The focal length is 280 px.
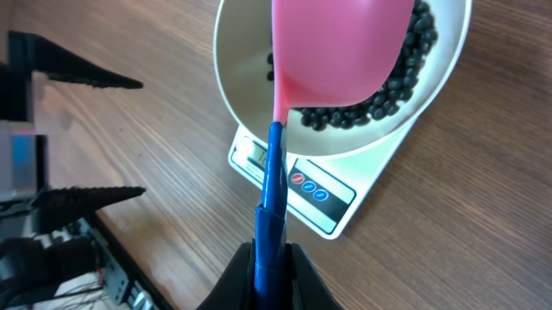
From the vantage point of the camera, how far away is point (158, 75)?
1.330ft

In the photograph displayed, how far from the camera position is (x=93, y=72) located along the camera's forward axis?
213 millimetres

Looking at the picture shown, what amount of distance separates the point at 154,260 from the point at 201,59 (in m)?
0.314

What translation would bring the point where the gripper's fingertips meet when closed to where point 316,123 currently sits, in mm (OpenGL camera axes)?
(37, 61, -144)

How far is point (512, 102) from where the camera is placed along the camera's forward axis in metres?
0.212

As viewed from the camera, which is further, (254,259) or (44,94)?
(44,94)

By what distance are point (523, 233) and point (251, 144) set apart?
0.812 feet

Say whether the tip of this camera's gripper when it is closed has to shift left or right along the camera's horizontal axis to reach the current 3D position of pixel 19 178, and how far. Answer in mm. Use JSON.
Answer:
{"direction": "left", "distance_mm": 191}

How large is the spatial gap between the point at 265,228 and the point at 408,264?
0.775 feet

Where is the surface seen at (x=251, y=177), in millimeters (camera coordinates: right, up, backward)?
(-24, -26, -315)

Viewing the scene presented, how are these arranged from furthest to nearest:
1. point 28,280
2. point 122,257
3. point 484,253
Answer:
1. point 122,257
2. point 28,280
3. point 484,253

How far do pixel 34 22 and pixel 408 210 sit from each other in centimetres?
77.6

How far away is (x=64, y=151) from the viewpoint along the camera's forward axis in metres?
0.557

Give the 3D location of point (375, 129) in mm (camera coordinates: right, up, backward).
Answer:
(76, 18, -207)

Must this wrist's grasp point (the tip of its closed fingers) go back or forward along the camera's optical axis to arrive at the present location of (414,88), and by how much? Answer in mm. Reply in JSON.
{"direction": "forward", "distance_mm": 107}

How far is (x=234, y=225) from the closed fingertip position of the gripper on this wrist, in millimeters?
269

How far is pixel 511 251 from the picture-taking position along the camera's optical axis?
0.714 ft

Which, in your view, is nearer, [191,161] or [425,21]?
[425,21]

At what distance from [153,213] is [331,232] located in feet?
0.950

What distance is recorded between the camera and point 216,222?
1.211 feet

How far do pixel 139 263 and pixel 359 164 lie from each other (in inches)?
15.90

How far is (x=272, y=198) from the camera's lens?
77mm

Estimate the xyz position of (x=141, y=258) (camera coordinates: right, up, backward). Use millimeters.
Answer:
(-215, -171, -456)

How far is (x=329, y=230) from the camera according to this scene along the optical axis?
27.2 cm

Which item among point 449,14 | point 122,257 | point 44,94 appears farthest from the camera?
point 44,94

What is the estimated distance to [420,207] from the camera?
24.7 cm

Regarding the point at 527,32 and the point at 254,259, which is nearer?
the point at 254,259
